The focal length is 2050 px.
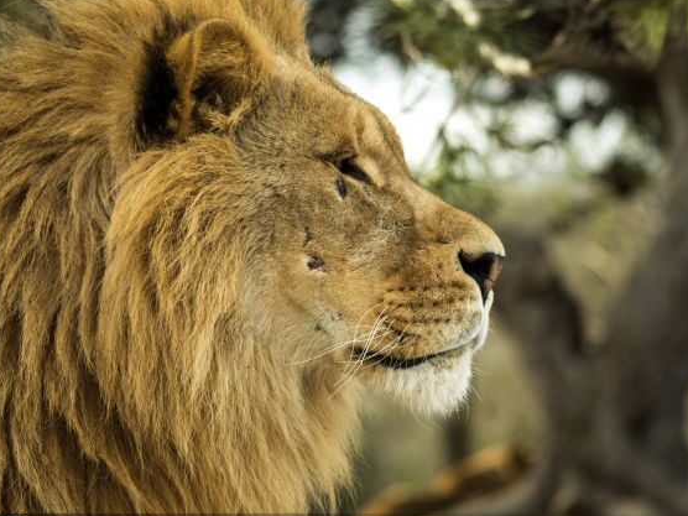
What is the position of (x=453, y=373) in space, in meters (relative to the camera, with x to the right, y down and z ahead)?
(0.28, 0.30, 5.30)

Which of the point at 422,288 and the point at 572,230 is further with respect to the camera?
the point at 572,230

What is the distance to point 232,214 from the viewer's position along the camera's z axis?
4.98 metres

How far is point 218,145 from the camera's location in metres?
5.05

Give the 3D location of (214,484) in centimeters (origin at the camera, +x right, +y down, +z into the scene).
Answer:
(-32, 56, 511)

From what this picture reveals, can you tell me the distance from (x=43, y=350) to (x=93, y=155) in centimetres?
52

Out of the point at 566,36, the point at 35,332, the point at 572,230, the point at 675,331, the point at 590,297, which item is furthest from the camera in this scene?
the point at 590,297

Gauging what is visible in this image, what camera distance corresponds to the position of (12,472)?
474cm

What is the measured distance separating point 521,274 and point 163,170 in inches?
393

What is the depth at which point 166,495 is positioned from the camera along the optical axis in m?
5.04

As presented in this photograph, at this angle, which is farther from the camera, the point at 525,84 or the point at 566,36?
the point at 525,84

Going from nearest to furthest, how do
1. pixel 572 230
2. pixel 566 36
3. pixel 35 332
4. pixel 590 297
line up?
pixel 35 332 → pixel 566 36 → pixel 572 230 → pixel 590 297

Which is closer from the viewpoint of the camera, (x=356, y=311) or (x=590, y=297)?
(x=356, y=311)

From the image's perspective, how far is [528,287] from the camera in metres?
14.8

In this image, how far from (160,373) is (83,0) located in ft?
3.47

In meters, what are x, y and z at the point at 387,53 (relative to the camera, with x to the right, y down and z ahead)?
(0.25, -1.16, 11.66)

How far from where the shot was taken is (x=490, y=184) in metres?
10.1

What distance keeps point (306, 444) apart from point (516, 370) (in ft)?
77.5

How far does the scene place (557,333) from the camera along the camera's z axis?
14.8 metres

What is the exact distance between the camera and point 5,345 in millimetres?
4791

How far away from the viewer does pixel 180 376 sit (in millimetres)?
4845

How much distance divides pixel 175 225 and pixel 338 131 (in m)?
0.62

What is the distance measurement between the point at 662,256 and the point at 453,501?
213 inches
